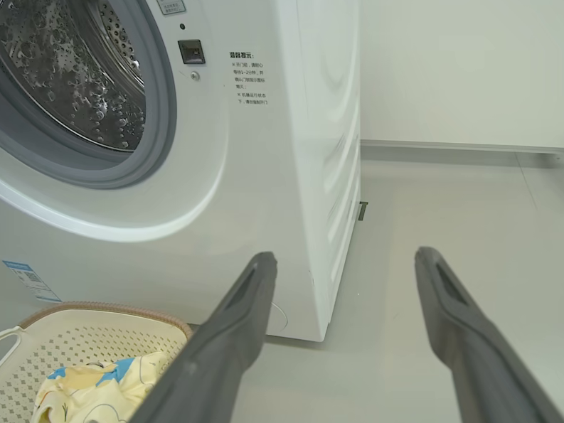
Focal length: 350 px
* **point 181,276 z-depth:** 0.55 meters
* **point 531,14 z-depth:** 0.69 meters
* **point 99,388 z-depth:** 0.47 meters
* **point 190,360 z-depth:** 0.07 meters
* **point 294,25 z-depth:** 0.31 meters
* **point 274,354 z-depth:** 0.59 meters
